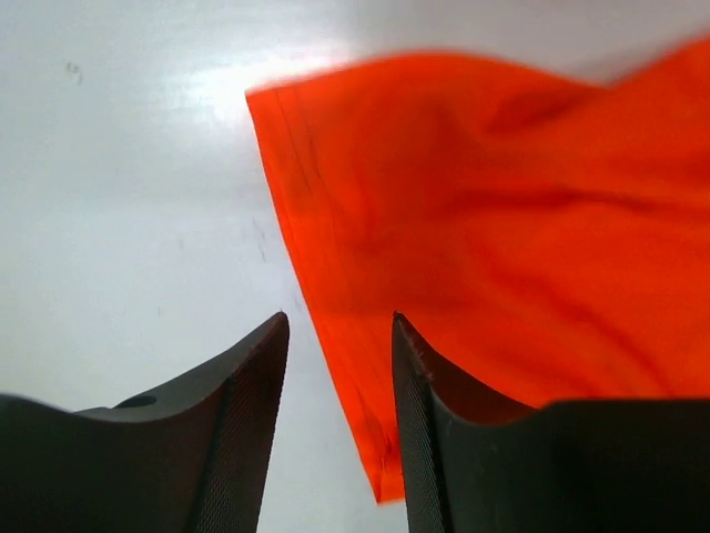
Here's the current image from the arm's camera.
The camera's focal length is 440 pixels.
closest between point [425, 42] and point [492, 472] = Point [492, 472].
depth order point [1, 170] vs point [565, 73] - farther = Point [1, 170].
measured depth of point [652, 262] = 200 mm.
